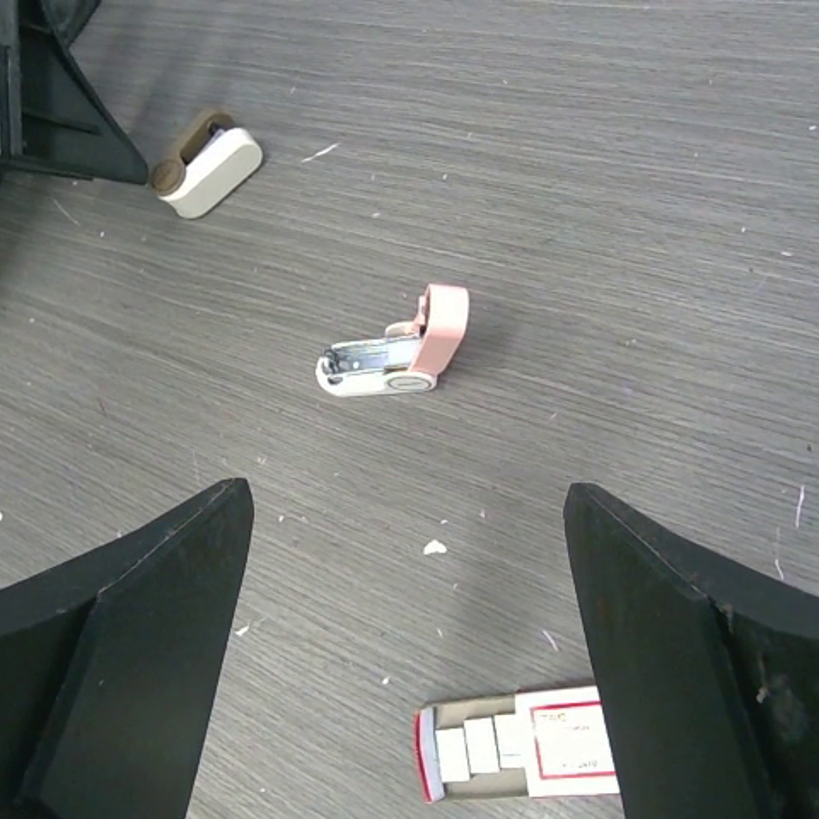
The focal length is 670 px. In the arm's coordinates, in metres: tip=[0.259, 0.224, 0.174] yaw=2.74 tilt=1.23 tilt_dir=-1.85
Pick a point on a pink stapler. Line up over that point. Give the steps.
Pink stapler: at (388, 362)
Where the gripper would land: (531, 571)
Offset right in the image: about -0.060 m
Offset up in the image: about 0.100 m
Image right, in the arm's axes = (cos(yaw), sin(yaw)) = (cos(2.74), sin(2.74)) = (-0.920, 0.391)
Image up, in the arm's axes = (-sin(yaw), cos(yaw)) = (-0.391, -0.920)
Move = offset right * image right + offset up * image up = -0.060 * (-0.920, 0.391) + 0.100 * (-0.391, -0.920) = (0.016, -0.115) m
Goal = tip + move = (0.259, 0.224) + (0.016, -0.115) = (0.275, 0.109) m
Length of the move = sqrt(0.016^2 + (-0.115)^2) = 0.116 m
Lined up before the move (within 0.02 m)? 0.116 >= 0.02, so no
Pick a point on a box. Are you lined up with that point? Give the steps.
Box: at (551, 749)
Where the gripper would land: (531, 571)
Offset right in the image: about 0.006 m
Offset up in the image: about -0.070 m
Image right, in the arm's axes = (cos(yaw), sin(yaw)) = (cos(2.74), sin(2.74)) = (-0.920, 0.391)
Image up, in the arm's axes = (-sin(yaw), cos(yaw)) = (-0.391, -0.920)
Move = offset right * image right + offset up * image up = 0.006 * (-0.920, 0.391) + (-0.070) * (-0.391, -0.920) = (0.022, 0.067) m
Goal = tip + move = (0.259, 0.224) + (0.022, 0.067) = (0.281, 0.291) m
Length of the move = sqrt(0.022^2 + 0.067^2) = 0.071 m
Lined up (within 0.02 m)? 0.071 >= 0.02, so no
